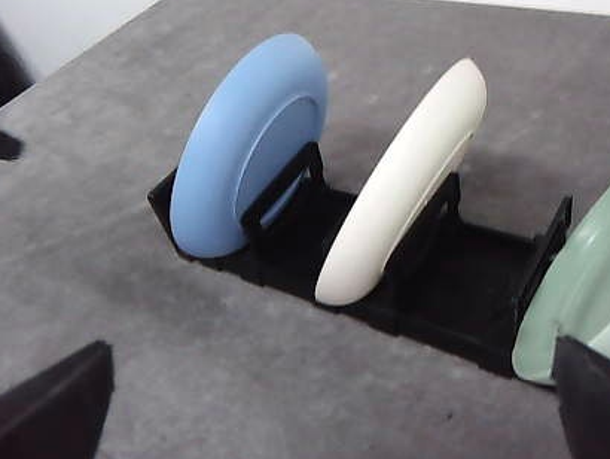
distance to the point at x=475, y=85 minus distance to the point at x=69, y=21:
-1010 mm
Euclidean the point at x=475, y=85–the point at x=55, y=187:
521 mm
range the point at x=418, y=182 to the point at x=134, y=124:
510 mm
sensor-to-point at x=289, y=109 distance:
514 mm
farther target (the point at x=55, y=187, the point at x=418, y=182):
The point at x=55, y=187
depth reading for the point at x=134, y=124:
816 mm
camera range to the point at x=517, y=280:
506 mm
